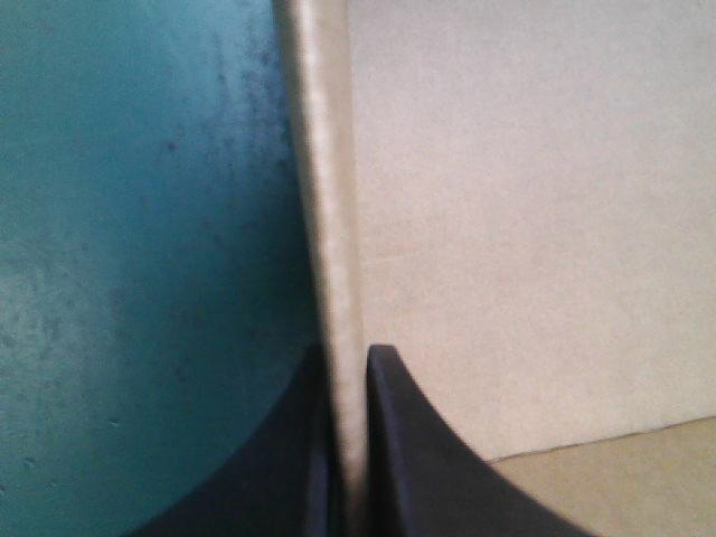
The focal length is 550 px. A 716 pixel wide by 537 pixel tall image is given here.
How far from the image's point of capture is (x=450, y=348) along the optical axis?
0.695 ft

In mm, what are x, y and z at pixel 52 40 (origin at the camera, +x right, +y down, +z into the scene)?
(-94, -63, 175)

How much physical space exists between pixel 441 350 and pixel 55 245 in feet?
0.461

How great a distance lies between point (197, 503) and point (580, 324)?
190mm

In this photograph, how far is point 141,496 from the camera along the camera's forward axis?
197 mm

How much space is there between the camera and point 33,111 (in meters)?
0.177

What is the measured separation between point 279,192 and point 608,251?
129 mm

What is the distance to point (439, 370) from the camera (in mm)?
212

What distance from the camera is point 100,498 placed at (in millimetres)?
196

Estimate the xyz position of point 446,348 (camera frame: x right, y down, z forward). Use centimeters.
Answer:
(3.6, 4.1, 21.2)

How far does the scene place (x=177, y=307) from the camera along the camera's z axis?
19.1cm

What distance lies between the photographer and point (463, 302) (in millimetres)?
211

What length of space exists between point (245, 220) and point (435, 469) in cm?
13.1

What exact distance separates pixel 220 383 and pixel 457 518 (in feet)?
0.488

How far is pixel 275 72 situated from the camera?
18.4 cm

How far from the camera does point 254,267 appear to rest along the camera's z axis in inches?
7.56

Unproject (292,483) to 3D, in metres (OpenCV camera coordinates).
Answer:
(-0.008, 0.030, 0.069)

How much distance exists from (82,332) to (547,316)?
17.0 cm
